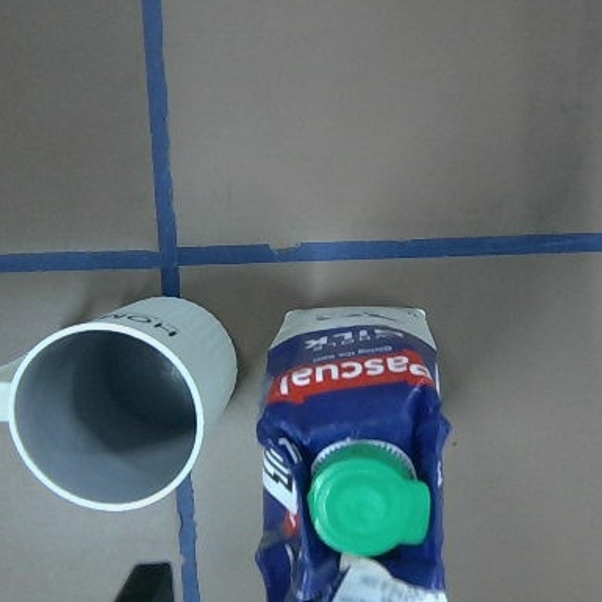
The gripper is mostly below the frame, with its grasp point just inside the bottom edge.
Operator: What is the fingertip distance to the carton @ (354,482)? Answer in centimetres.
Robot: About 7.3 cm
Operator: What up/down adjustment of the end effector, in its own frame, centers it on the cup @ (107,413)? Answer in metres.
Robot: 0.022 m down
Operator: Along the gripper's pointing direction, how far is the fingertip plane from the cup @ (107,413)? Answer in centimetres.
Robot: About 22.7 cm
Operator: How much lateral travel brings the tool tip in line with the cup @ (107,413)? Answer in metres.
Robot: 0.135 m to the left
